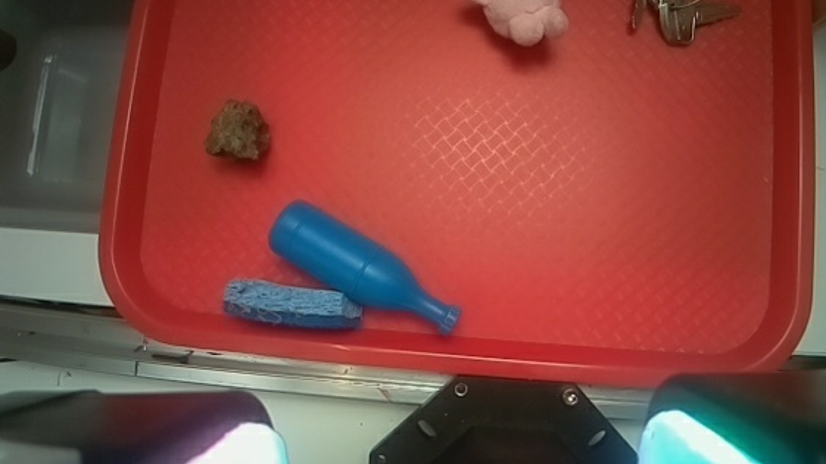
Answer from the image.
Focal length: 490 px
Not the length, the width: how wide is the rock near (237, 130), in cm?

About 3.5 centimeters.

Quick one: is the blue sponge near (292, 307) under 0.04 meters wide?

Yes.

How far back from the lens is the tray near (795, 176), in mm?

About 280 millimeters.

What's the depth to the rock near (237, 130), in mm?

About 277 millimeters.

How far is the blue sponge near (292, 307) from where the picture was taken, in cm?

About 26.9 centimeters.

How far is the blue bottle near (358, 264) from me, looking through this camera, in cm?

About 26.7 centimeters.

